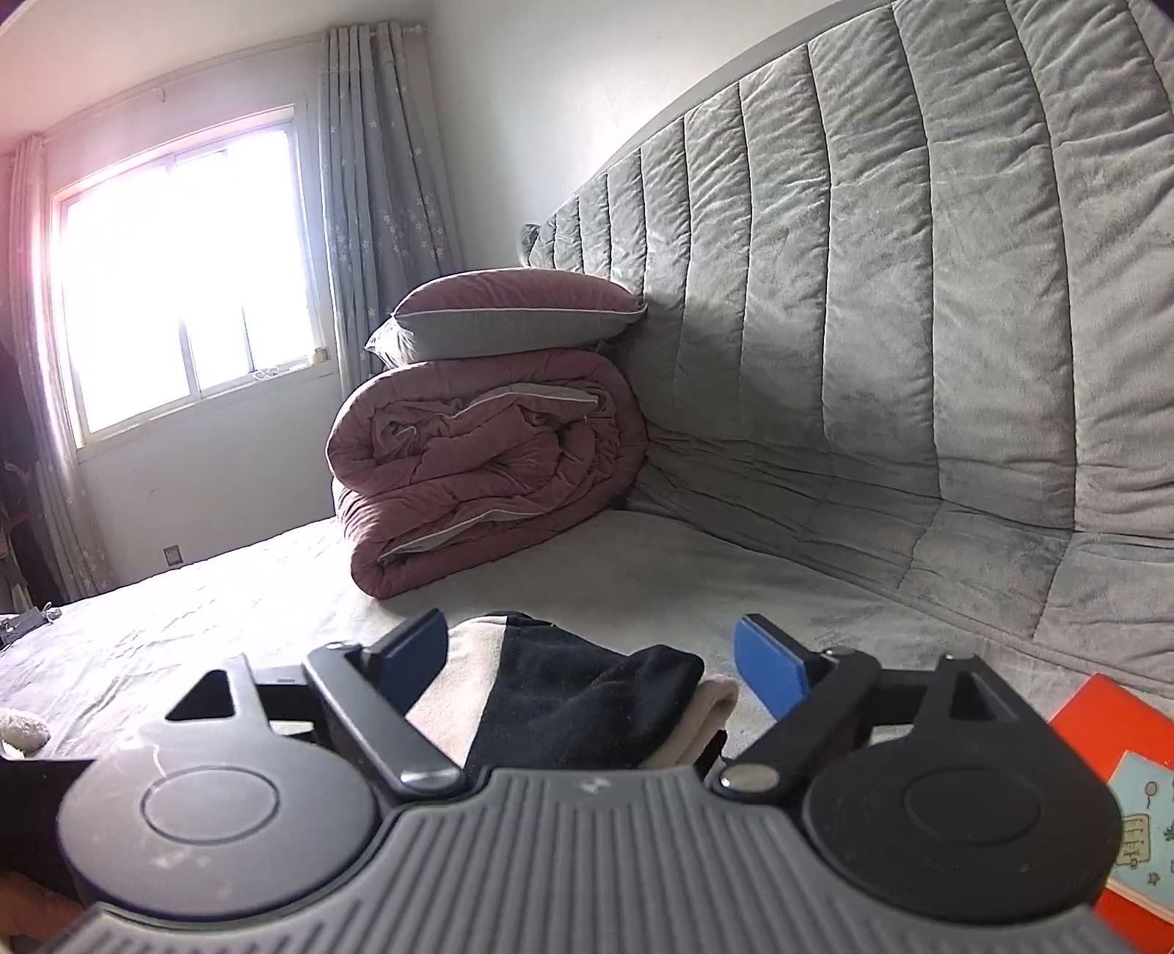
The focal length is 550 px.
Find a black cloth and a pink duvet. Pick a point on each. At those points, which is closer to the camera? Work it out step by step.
Black cloth: pixel (569, 704), depth ≈ 22.2 cm
Pink duvet: pixel (458, 465), depth ≈ 80.1 cm
Depths: 22.2 < 80.1
Answer: black cloth
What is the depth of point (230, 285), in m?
2.02
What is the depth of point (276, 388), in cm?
207.8
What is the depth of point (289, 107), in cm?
183.2
